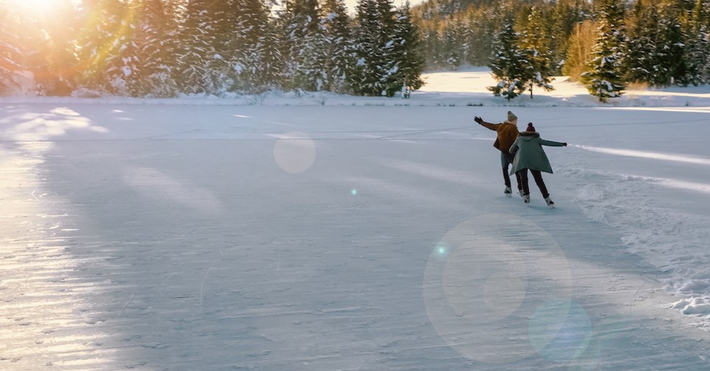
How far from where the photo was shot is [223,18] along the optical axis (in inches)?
1943

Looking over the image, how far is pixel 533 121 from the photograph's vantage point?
26.7 m

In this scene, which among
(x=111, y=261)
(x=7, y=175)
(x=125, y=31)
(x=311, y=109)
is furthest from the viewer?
(x=125, y=31)

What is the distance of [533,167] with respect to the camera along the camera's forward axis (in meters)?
7.88

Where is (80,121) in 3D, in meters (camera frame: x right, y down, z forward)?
(-12.22, -2.89, 23.49)

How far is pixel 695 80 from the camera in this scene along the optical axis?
58265mm

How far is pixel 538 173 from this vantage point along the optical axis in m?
7.98

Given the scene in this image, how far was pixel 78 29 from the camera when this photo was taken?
42.5 meters

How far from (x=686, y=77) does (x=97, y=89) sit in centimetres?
5959

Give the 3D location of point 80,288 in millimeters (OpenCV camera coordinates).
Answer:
(-2469, 925, 4812)

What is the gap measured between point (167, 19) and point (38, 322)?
4823 cm

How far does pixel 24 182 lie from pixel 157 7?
41.9m

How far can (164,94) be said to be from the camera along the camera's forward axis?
43579 mm

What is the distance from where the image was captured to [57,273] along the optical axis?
205 inches

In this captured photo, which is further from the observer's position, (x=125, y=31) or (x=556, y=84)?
(x=556, y=84)

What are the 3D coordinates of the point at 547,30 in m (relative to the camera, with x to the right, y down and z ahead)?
(29.35, -23.62, 78.58)

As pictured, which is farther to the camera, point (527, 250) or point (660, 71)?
point (660, 71)

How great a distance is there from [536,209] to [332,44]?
43228mm

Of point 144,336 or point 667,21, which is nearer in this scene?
point 144,336

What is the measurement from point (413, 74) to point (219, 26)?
61.1 ft

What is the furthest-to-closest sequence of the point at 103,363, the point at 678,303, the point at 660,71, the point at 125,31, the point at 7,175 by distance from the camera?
the point at 660,71
the point at 125,31
the point at 7,175
the point at 678,303
the point at 103,363

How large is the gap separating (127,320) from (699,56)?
233 ft

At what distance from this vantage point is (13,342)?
12.6ft
